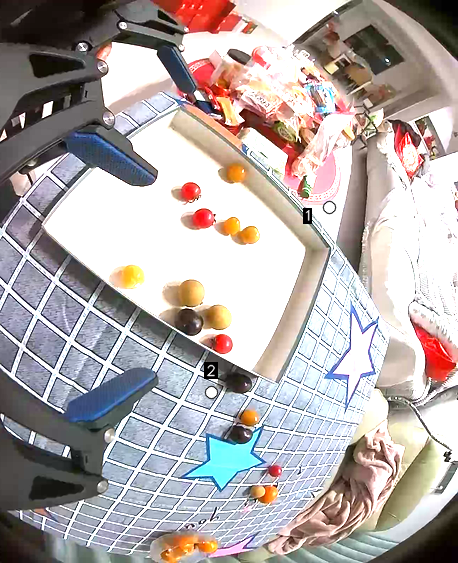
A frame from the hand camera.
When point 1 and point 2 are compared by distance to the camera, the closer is point 2.
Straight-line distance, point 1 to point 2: 145.4 cm.
